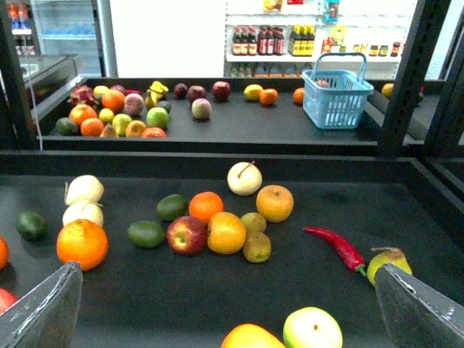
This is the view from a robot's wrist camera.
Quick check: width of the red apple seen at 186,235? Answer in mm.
80 millimeters
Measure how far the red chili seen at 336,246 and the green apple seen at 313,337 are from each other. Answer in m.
0.288 meters
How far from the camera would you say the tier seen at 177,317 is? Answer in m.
0.608 meters
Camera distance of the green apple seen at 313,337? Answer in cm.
50.4 centimeters
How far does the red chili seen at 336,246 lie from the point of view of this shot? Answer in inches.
29.3 inches
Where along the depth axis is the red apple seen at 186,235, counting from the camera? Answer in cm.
70.9 centimeters
